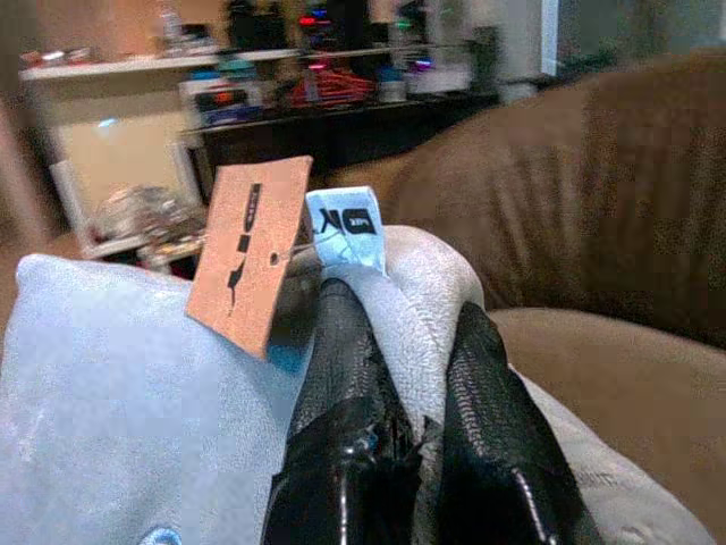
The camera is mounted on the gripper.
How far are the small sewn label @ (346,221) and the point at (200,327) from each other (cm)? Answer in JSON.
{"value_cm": 5.3}
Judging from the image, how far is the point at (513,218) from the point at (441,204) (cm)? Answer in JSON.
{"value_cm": 10.5}
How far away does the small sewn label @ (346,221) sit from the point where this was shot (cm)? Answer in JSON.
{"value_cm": 9.4}
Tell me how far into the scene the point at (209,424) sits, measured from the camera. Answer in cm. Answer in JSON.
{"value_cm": 11.1}
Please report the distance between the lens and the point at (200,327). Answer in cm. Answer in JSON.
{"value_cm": 12.1}
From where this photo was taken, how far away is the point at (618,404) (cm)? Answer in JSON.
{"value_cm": 43.8}
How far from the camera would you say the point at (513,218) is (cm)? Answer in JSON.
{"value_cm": 67.0}
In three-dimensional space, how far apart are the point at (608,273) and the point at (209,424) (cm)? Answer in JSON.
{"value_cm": 62.7}
